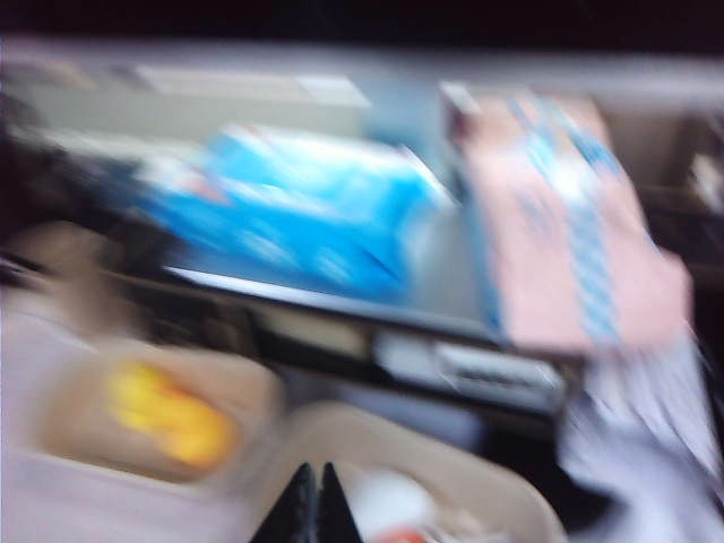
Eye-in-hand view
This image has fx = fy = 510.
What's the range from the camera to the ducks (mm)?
387mm

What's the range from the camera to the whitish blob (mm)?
372mm

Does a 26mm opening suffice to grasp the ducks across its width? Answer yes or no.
no

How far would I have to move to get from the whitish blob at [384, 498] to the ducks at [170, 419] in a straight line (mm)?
169mm

